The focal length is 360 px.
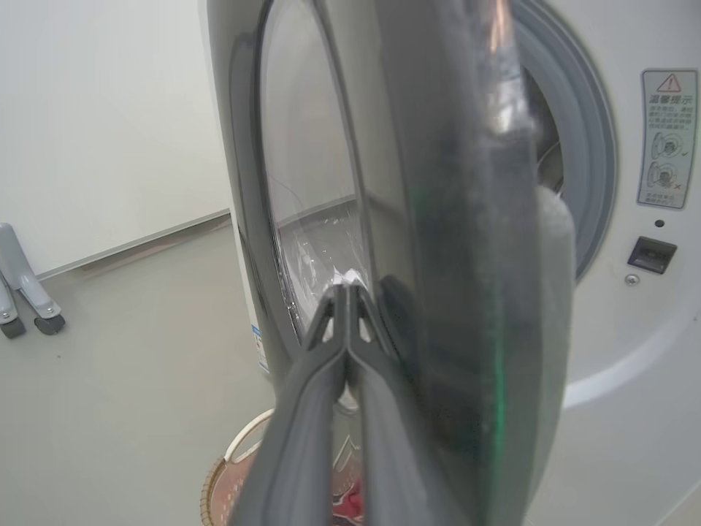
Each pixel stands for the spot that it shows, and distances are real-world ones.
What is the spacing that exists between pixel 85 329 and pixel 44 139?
500 millimetres

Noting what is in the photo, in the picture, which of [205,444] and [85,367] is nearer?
[205,444]

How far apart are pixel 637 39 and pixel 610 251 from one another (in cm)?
13.2

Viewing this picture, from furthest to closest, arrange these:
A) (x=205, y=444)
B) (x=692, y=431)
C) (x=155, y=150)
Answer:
(x=155, y=150) → (x=205, y=444) → (x=692, y=431)

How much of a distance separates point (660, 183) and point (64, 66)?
1.142m

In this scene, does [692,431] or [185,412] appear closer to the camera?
[692,431]

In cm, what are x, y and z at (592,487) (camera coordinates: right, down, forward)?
(21.8, 20.2, 31.2)

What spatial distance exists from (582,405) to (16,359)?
3.852 ft

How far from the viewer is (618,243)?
0.260m

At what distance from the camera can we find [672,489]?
0.269m

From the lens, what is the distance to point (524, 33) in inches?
10.13

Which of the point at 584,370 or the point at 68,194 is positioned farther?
the point at 68,194

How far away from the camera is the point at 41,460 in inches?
22.74

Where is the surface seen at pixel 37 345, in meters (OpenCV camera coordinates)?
(-0.836, 0.219, 0.882)

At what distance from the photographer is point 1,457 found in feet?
1.903

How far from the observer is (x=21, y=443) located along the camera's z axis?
60.7 cm

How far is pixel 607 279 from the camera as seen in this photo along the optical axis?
0.886 feet

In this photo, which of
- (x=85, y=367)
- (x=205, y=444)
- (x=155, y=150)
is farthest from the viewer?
(x=155, y=150)

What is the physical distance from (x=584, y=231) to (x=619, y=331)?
0.267ft

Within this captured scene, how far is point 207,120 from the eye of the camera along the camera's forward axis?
1.096 meters

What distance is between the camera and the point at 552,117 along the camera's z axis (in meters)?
0.262

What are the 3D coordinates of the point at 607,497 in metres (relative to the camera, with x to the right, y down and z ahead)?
(0.227, 0.207, 0.305)

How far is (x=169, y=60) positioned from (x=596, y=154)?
1.089 metres
